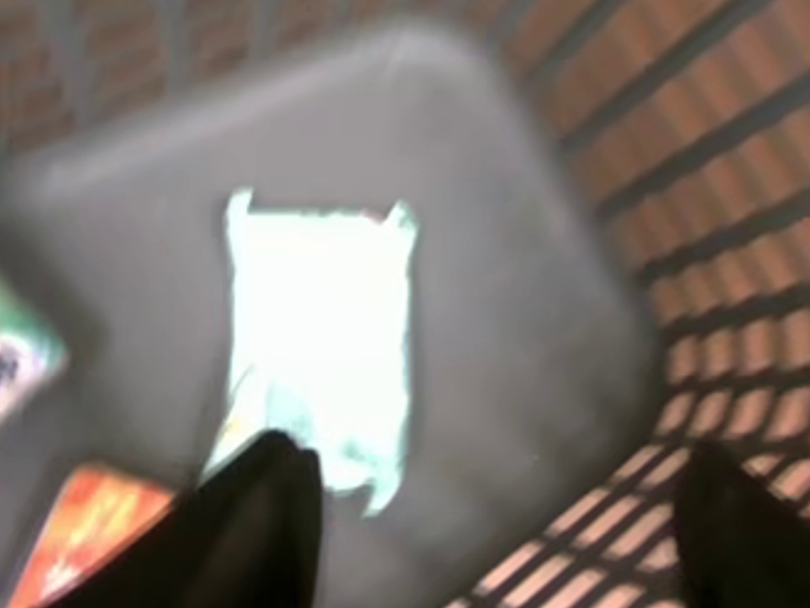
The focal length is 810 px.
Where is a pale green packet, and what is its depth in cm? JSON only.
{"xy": [319, 362], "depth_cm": 33.2}
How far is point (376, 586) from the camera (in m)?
0.312
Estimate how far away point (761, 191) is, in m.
0.299
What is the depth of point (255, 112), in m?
0.355
